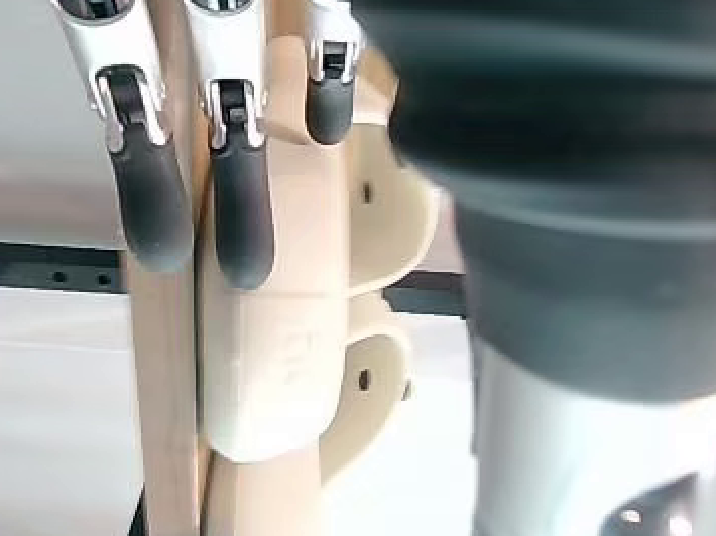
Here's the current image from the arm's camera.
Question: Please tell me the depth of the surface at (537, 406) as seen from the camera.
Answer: The camera is 6.7 cm from the surface at (537, 406).

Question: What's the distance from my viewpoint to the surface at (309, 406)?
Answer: Looks like 13.7 cm.

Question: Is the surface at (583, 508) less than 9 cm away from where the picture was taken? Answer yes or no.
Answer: yes

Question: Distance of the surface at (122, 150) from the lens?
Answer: Somewhere near 10.6 cm.

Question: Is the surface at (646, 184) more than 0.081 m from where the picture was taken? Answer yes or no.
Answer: no

